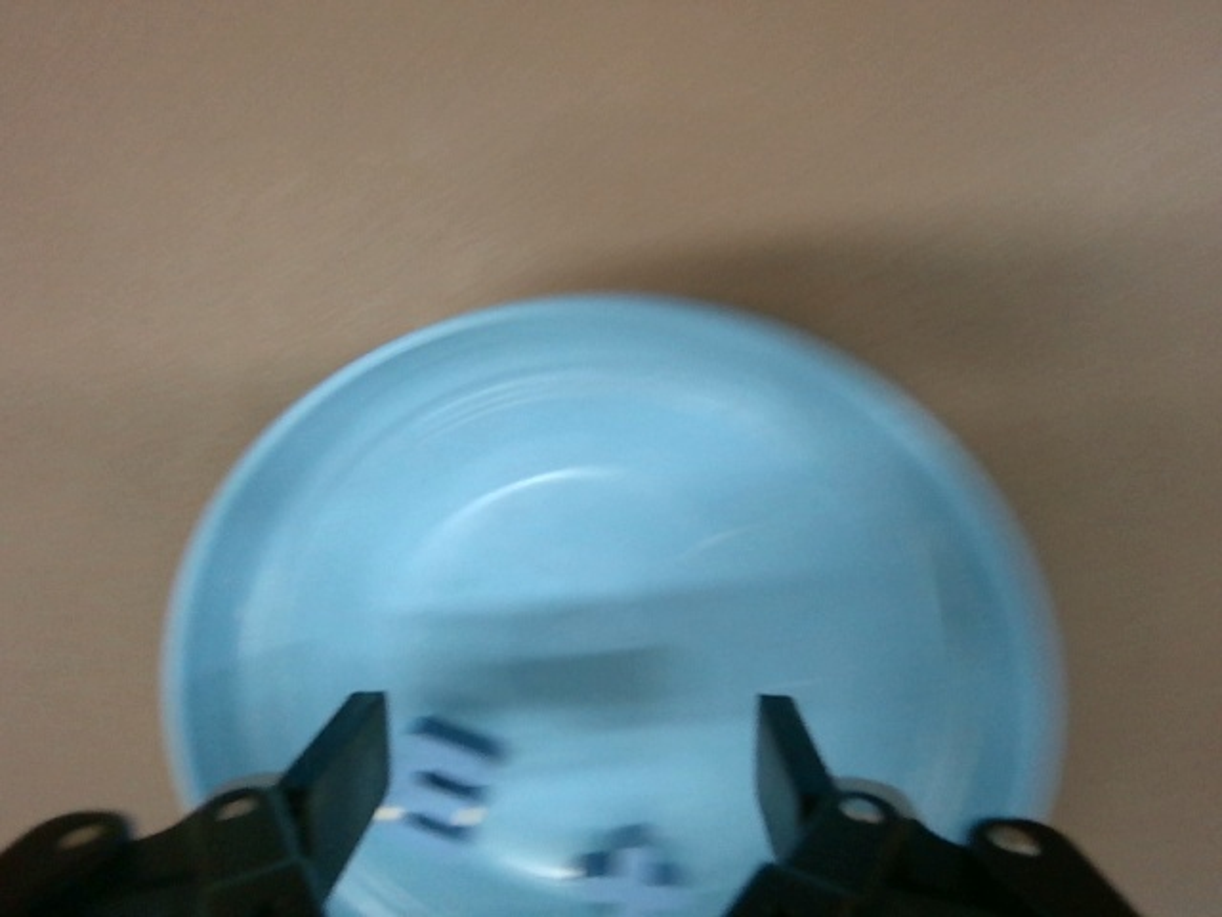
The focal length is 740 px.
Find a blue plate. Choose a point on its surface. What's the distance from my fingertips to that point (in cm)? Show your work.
Where the fingertips would meet: pixel (570, 746), depth ≈ 16.4 cm
Blue plate: pixel (569, 524), depth ≈ 17.8 cm
Forward = object depth - fingertip depth = 17.8 - 16.4 = 1.4 cm
Right of the fingertips ≈ -0.1 cm
Down from the fingertips ≈ -4.8 cm
Distance = √(forward² + right² + down²) = √(1.4² + (-0.1)² + (-4.8)²) = 5.0 cm
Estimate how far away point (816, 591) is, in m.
0.178
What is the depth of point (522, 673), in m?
0.187
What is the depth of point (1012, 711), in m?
0.163
